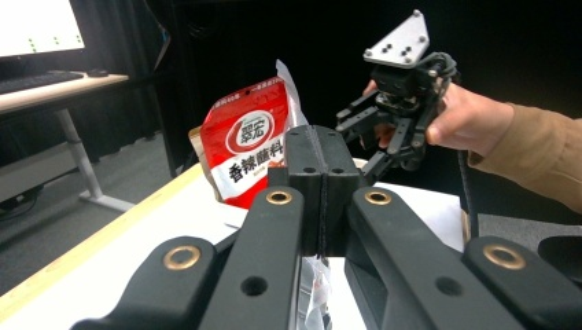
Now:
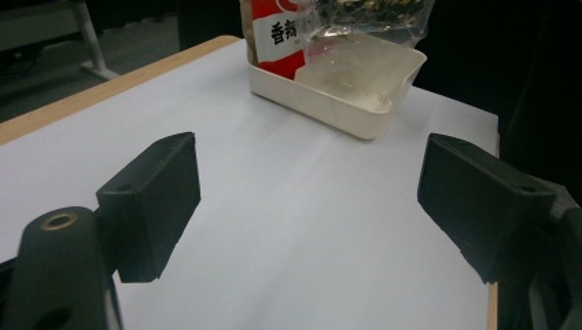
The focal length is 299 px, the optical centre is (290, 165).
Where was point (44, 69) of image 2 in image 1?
[44, 206]
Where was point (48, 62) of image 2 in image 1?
[48, 199]
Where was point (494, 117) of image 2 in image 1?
[456, 198]
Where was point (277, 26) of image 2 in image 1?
[235, 167]
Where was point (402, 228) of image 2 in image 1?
out of view
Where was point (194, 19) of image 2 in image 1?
[179, 139]
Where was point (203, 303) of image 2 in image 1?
out of view
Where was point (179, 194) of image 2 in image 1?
on the gripper
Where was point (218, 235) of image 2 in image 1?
out of view
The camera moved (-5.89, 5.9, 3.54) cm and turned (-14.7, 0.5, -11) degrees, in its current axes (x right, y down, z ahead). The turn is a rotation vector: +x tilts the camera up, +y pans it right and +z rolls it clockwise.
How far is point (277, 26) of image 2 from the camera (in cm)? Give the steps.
Match in image 1: (235, 167)
Lens distortion: small
Corrected for the turn = (235, 167) rotated by (14.7, -0.5, 11) degrees = (238, 78)
Disparity in y = 78 - 26 = 52 px
Pixels from centre = 78 - 165 = -87 px
Depth = (focal length * move down - pixels from centre * move ahead) / disparity = (299 * 5.9 - (-87) * 3.54) / 52 = (1764.1 - (-307.98)) / 52 = 2072.08 / 52 = 39.8 cm
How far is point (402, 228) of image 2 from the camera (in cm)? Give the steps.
Match in image 1: out of view, so can't triangulate
Depth ~ 30.6 cm
